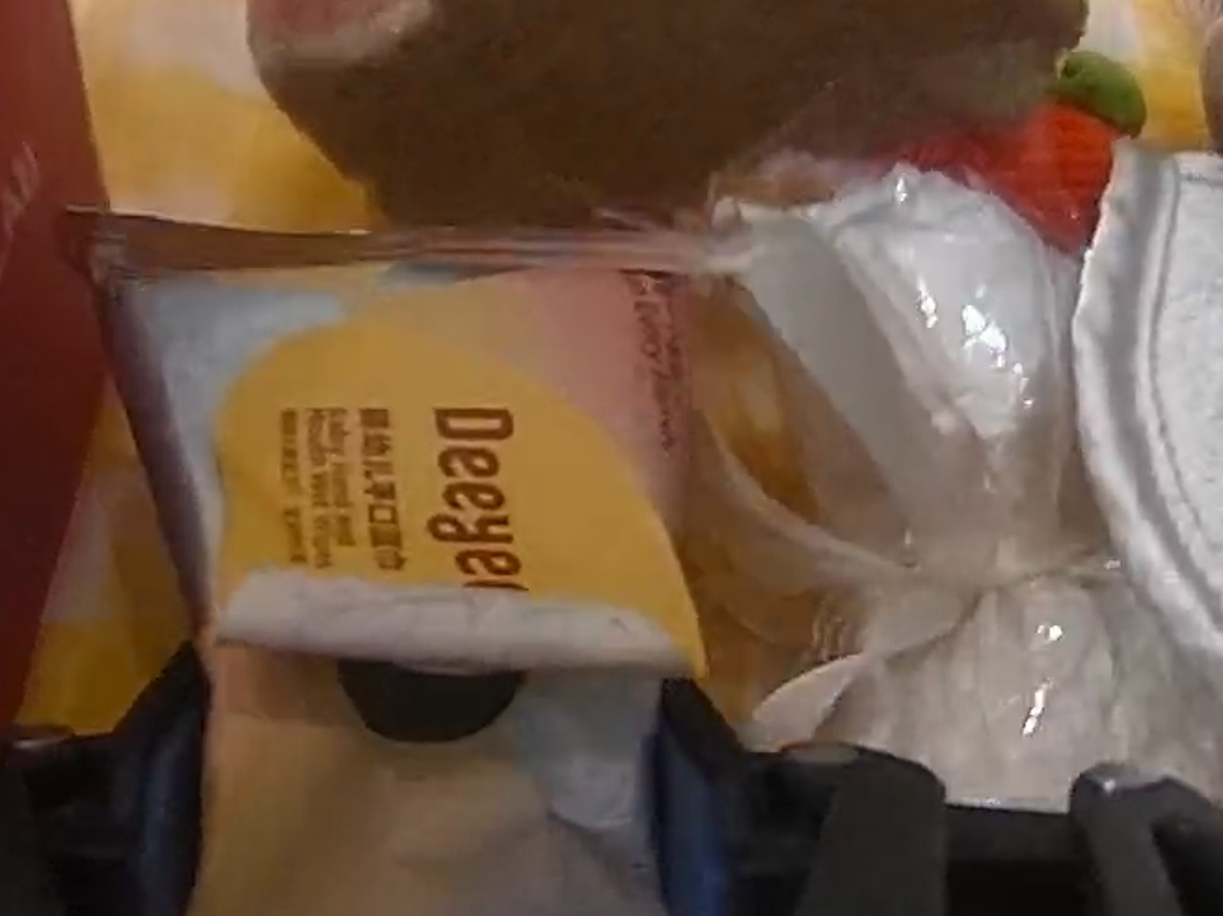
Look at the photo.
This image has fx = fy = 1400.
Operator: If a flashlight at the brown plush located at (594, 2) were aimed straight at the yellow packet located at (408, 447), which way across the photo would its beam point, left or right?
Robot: left
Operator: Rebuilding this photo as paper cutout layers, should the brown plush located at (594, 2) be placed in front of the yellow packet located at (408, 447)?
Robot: no
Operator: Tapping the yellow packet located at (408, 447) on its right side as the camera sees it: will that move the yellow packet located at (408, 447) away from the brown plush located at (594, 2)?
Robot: yes
